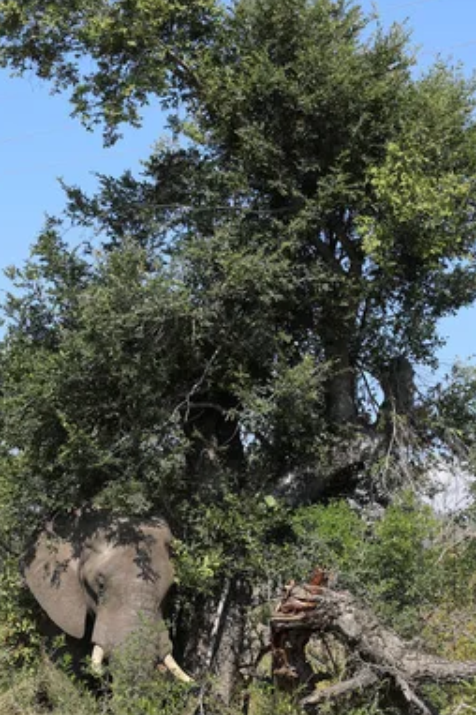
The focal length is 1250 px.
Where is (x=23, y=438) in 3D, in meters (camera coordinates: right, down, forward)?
(-2.61, 0.98, 15.23)

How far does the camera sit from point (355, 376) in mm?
16163

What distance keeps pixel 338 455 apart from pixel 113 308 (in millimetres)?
3367

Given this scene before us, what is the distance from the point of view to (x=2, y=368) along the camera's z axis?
1602 centimetres

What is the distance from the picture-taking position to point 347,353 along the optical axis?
15.9 m

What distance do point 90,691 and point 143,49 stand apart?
786cm

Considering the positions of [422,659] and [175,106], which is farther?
[175,106]

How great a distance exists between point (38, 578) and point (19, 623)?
1029 millimetres

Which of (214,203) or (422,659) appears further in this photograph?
(214,203)

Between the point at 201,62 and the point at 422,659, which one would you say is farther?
the point at 201,62

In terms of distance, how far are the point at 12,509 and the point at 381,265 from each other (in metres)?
5.47

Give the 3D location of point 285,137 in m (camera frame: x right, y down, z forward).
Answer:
(0.61, -2.78, 15.76)

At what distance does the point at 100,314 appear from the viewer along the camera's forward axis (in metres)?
14.7

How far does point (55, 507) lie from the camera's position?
604 inches

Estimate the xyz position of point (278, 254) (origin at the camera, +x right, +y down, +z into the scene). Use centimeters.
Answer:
(49, -125, 1506)

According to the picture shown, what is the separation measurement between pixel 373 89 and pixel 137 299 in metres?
3.97

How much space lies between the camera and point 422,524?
1440cm

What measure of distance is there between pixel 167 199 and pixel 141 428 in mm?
3256

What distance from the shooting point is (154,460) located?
14.9 m

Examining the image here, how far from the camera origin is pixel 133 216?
16393 millimetres

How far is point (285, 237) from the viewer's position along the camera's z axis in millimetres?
15485
